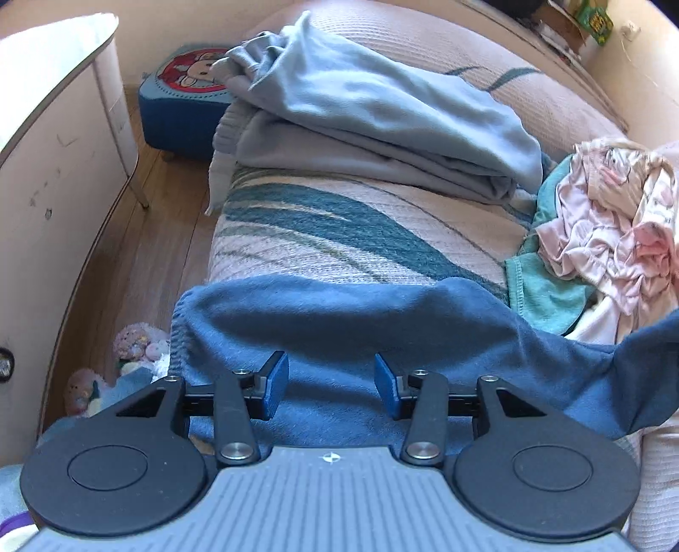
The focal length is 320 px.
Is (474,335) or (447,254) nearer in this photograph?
(474,335)

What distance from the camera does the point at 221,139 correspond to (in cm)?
25.8

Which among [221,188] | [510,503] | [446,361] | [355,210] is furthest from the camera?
[221,188]

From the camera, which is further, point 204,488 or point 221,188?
point 221,188

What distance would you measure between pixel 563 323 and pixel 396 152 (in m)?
0.243

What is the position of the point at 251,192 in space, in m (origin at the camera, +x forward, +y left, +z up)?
(0.257, 0.065, 0.078)

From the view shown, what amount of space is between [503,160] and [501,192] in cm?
4.8

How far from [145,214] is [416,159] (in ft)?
1.968

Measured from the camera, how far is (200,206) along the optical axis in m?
0.648

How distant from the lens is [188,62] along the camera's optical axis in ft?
1.705

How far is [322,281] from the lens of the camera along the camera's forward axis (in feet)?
0.656

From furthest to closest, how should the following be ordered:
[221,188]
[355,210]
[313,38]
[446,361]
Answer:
[221,188] > [313,38] > [355,210] > [446,361]

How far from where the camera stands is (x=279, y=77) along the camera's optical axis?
211 mm

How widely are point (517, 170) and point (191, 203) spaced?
63.1 cm

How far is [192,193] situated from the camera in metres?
0.655

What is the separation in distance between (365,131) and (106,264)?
589 millimetres

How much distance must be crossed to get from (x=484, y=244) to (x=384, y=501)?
27.6cm

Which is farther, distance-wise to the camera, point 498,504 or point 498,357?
point 498,357

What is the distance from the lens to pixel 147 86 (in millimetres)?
466

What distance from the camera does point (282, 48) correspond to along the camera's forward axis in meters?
0.235

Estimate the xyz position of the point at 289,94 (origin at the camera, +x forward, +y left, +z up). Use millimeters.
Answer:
(227, 33, 156)

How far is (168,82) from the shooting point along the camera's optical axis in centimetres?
48.1

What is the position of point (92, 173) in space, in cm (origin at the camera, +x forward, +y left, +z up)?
(31.4, 31.1, 14.6)
